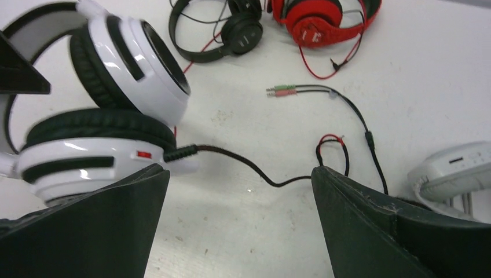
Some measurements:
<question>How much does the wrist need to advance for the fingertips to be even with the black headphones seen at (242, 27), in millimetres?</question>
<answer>301 millimetres.</answer>
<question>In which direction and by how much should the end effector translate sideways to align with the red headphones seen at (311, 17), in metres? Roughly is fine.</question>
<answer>0.11 metres right.</answer>
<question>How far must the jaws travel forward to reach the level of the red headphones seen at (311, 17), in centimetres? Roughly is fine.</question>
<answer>30 centimetres.</answer>
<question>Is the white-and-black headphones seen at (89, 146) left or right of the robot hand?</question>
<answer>Left.</answer>
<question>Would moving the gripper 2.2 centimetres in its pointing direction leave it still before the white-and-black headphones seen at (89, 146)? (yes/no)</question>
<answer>No.</answer>
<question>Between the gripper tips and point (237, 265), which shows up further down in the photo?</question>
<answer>Point (237, 265).</answer>
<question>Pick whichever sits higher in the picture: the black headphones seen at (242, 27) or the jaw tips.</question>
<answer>The black headphones seen at (242, 27).</answer>
